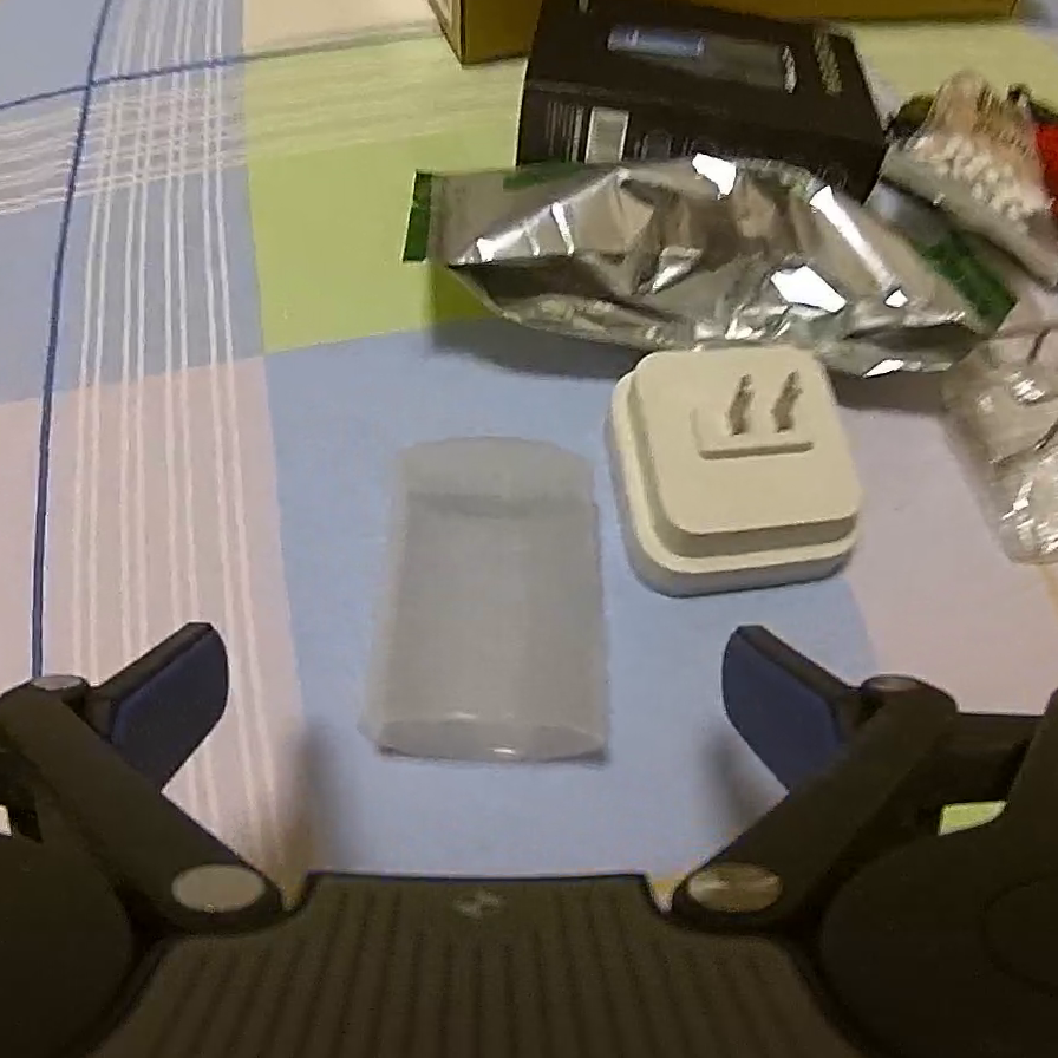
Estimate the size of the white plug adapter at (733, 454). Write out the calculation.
Physical size ≈ 6.5 cm
Endpoints: (719, 347), (752, 587)
Size in the image = √((752 − 719)² + (587 − 347)²) = 242 px
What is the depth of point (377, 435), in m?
0.252
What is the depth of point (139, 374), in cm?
26.2
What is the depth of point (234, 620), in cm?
22.0
